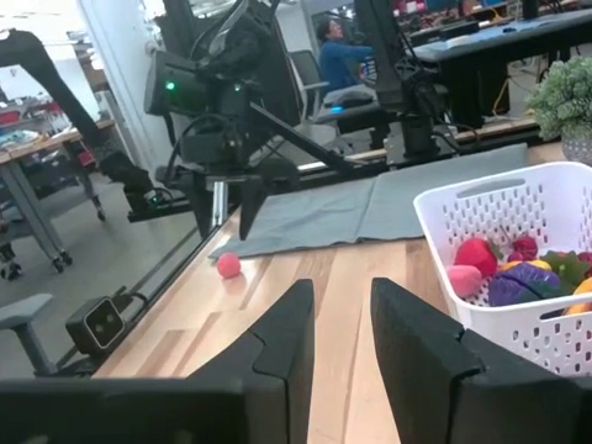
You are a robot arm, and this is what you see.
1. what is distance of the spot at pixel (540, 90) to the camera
~0.519 meters
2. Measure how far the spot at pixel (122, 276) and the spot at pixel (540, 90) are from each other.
~2.754 meters
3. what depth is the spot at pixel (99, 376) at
~0.406 meters
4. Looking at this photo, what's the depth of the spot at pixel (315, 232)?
~0.574 meters
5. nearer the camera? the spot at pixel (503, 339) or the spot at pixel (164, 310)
the spot at pixel (503, 339)
